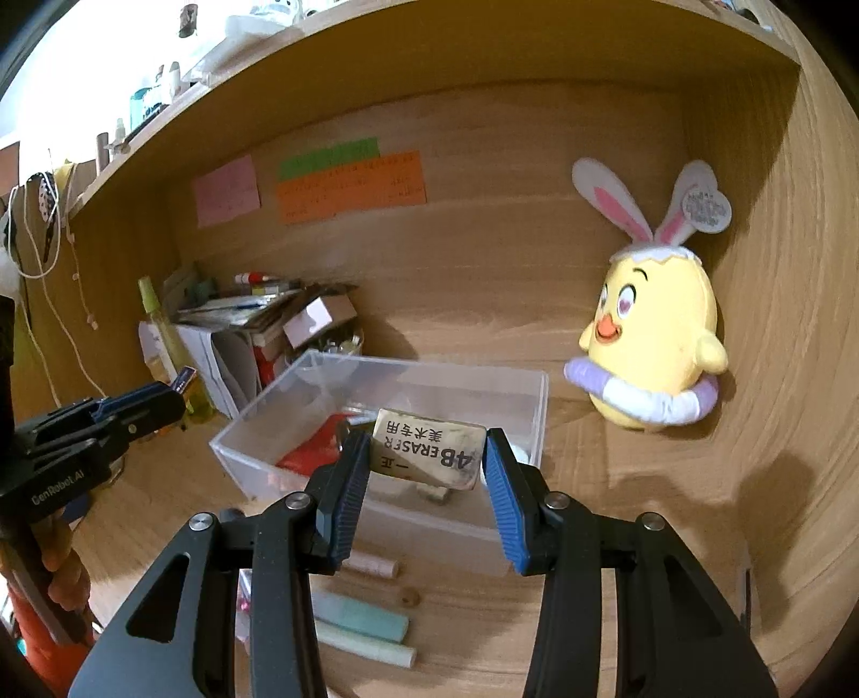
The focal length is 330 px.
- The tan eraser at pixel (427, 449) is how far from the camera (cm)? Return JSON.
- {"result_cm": 11.2}
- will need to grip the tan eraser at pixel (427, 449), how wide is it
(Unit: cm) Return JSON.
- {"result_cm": 2.3}
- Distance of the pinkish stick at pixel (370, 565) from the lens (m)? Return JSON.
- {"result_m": 0.202}
